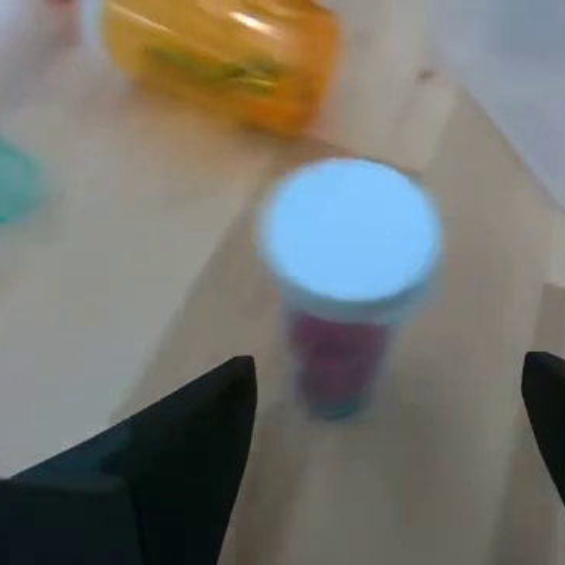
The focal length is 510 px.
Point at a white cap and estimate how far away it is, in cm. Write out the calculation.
Location: (347, 220)
Edge pixels: (259, 240), (440, 240)
Apparent span = 440 - 259 = 181 px
Real span ≈ 2.6 cm
Depth = focal length * real span / apparent span = 510 * 2.6 / 181 = 7.3 cm
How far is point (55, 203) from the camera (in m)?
0.151
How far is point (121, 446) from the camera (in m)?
0.066
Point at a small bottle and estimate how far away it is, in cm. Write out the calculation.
Location: (239, 54)
Edge pixels: (120, 67), (333, 67)
Apparent span = 333 - 120 = 213 px
Real span ≈ 6.5 cm
Depth = focal length * real span / apparent span = 510 * 6.5 / 213 = 15.6 cm
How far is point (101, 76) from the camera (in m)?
0.181
